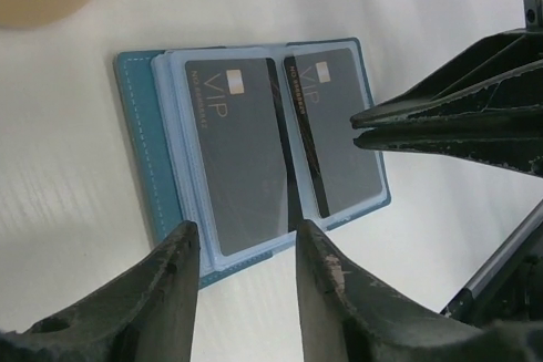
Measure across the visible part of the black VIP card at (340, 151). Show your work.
Physical size ≈ 8.6 cm
Edges: (317, 53), (354, 205)
Apparent size = √((354 − 317)² + (205 − 53)²) = 156 px
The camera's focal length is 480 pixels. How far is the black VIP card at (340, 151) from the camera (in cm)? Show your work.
Depth = focal length × physical size ÷ apparent size = 480 × 8.6 ÷ 156 = 26.5 cm
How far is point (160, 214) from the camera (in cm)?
19.7
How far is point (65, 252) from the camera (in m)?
0.178
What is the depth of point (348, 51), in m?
0.274
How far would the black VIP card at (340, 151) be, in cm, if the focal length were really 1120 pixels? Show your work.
Depth = focal length × physical size ÷ apparent size = 1120 × 8.6 ÷ 156 = 61.7 cm
